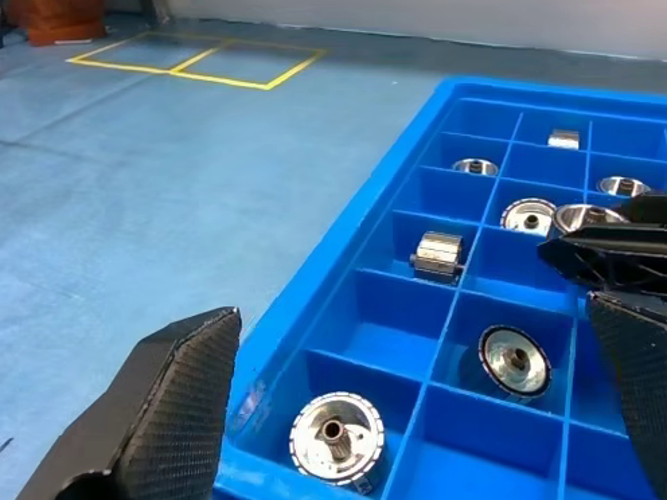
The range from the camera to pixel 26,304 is 30 centimetres.
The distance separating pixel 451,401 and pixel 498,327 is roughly 4 centimetres.
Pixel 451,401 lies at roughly 19 centimetres from the camera.
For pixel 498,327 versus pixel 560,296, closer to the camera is pixel 498,327.
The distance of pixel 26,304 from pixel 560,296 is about 29 centimetres.
